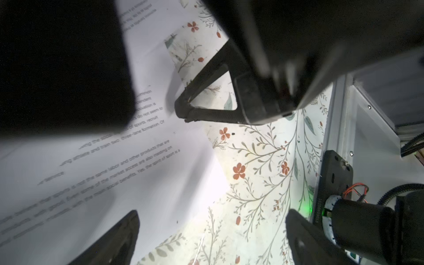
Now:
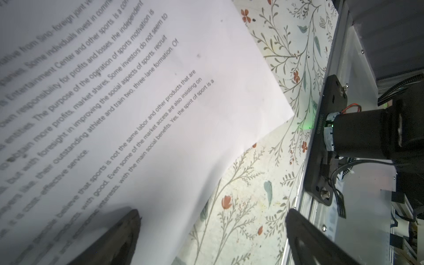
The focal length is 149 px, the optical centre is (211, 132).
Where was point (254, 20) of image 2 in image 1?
[233, 133]
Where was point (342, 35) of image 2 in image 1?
[340, 99]
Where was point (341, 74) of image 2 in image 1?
[344, 141]
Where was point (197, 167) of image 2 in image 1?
out of view
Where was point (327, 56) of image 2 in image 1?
[323, 130]
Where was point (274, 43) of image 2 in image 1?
[257, 145]
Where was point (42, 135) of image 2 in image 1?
out of view
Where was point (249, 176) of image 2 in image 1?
out of view
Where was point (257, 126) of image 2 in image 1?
[240, 239]
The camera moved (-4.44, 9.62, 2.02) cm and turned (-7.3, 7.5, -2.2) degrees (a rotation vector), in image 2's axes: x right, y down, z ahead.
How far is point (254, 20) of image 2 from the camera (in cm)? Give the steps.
Match in image 1: (233, 133)
Lens distortion: small, but non-square pixels can throw off triangulation
Depth by eye ≈ 16.7 cm
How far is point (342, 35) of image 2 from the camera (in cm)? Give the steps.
Match in image 1: (340, 99)
Lens distortion: small, but non-square pixels can throw off triangulation
Depth by eye ≈ 31.1 cm
